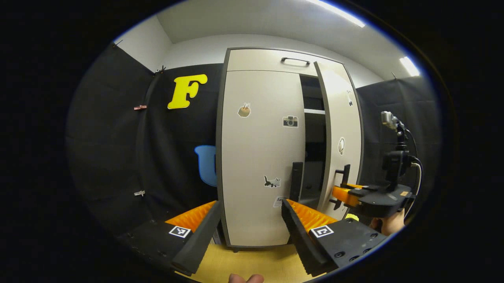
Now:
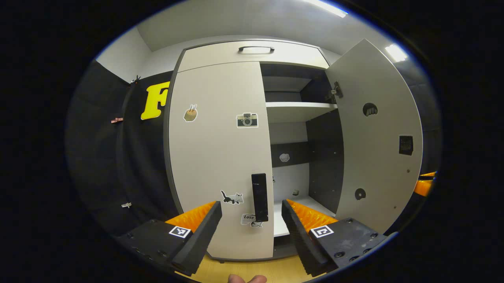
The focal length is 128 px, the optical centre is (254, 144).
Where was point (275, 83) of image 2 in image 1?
[305, 90]
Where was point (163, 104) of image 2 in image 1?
[192, 96]
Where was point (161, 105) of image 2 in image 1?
[190, 96]
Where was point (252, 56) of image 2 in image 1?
[293, 68]
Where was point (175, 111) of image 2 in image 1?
[229, 106]
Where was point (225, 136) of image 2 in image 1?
[273, 132]
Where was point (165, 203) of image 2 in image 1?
[183, 192]
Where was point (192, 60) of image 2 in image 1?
[239, 62]
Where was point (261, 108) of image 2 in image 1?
[301, 113]
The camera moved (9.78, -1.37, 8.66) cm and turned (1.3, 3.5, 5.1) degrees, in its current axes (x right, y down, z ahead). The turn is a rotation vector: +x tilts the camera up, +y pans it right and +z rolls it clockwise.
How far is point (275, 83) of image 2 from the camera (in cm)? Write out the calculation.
Match in image 1: (305, 90)
Lens distortion: too large to triangulate
Depth by eye ≈ 50.4 cm
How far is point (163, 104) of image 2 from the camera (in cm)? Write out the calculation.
Match in image 1: (192, 96)
Lens distortion: too large to triangulate
Depth by eye ≈ 65.3 cm
